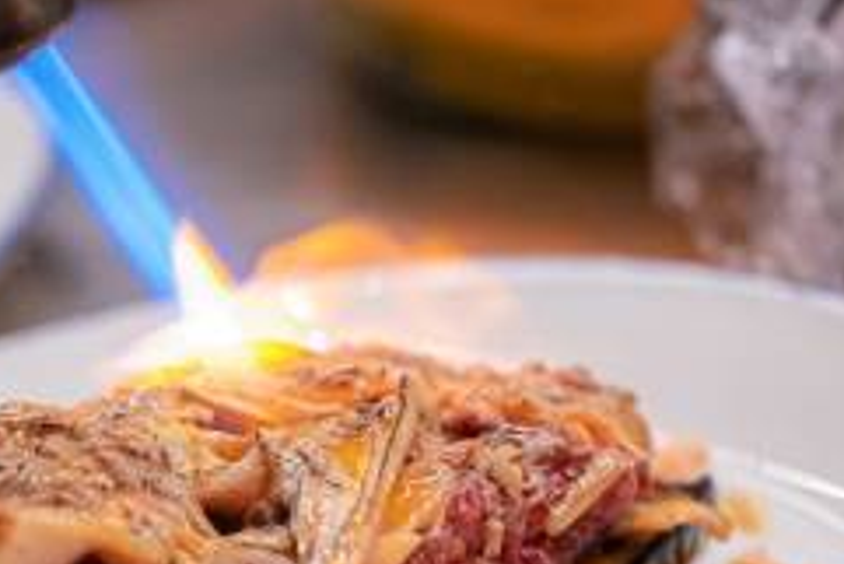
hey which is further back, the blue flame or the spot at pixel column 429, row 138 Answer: spot at pixel column 429, row 138
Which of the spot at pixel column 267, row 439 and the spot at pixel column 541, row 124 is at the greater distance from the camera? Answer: spot at pixel column 541, row 124
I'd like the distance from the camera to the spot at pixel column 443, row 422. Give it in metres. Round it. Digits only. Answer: 0.50
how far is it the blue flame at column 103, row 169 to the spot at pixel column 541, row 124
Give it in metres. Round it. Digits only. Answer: 0.22
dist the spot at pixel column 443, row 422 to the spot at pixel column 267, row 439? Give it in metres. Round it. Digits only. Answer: 0.03
